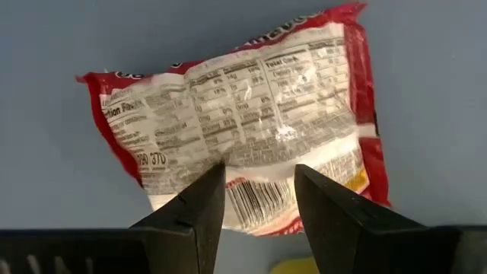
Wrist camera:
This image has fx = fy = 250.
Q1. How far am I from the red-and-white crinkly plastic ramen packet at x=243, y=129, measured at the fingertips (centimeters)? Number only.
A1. 2.4

